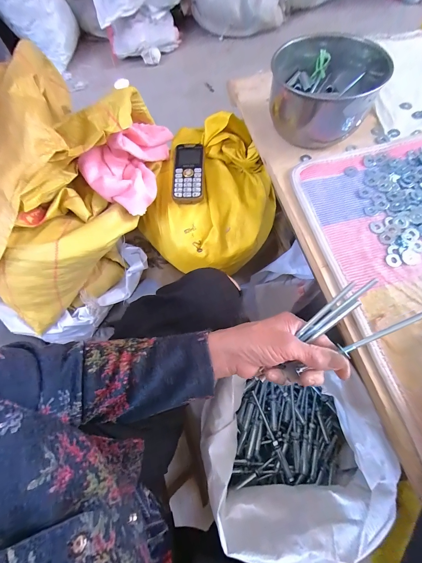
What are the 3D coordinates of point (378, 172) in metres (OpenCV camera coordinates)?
(0.262, -0.171, 0.389)

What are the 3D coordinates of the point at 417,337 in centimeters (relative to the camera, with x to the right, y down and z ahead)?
(23.9, 6.5, 28.7)

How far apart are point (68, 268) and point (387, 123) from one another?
0.619 meters

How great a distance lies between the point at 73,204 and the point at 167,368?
326 millimetres

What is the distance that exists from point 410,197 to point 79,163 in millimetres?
532

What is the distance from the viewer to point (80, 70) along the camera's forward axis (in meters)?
1.874

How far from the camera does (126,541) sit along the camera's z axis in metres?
0.223

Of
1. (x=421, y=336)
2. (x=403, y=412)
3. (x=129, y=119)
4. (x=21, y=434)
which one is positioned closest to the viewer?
(x=21, y=434)

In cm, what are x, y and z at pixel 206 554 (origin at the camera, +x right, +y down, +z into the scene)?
(-0.7, 38.7, 35.2)

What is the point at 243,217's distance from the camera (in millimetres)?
457

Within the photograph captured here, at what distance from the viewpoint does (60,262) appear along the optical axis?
0.408 meters

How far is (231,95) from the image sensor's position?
530mm

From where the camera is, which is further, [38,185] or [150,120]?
[150,120]

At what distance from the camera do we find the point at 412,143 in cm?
40.9

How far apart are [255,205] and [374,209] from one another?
19.3 centimetres

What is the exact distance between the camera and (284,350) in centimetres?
25.3

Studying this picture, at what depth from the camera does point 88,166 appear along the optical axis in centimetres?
42.9

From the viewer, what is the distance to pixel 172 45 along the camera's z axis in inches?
60.12

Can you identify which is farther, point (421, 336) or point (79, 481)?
point (421, 336)

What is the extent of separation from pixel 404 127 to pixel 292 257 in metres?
0.290

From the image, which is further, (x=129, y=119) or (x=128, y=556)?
(x=129, y=119)

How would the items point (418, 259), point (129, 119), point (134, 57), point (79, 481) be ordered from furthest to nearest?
1. point (134, 57)
2. point (129, 119)
3. point (418, 259)
4. point (79, 481)

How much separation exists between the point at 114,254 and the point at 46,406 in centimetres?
33.1
